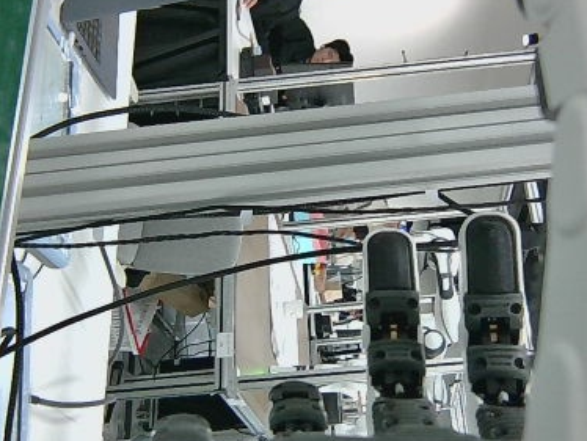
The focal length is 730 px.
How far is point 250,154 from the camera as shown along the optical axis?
508 mm

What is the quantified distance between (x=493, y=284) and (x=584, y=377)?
179 mm

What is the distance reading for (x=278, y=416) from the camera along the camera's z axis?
0.264m

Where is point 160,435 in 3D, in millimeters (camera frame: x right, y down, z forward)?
(-49, 79, 268)

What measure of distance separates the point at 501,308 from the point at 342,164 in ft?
0.866

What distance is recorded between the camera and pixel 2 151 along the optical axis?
0.348 m

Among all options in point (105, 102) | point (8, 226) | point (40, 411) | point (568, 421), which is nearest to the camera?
point (568, 421)

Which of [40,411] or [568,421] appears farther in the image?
[40,411]

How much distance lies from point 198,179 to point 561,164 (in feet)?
1.421

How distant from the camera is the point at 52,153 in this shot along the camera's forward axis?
531 millimetres

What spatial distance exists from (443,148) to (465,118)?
1.05 inches

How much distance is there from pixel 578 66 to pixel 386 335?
0.175 m

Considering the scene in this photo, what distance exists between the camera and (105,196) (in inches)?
20.20

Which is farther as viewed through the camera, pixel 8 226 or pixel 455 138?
pixel 455 138

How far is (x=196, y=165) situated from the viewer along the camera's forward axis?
1.673ft

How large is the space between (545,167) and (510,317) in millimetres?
272

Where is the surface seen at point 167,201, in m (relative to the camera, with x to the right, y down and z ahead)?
(-0.088, -0.013, 0.514)

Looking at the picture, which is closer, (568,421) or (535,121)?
(568,421)

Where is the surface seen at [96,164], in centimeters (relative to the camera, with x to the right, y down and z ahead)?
(-13.8, -3.9, 52.0)

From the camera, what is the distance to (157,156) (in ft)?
1.693

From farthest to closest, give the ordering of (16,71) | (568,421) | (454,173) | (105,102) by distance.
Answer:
(105,102) > (454,173) > (16,71) > (568,421)

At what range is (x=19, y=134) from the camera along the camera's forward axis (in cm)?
36.7

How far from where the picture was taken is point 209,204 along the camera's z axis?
51.4 cm
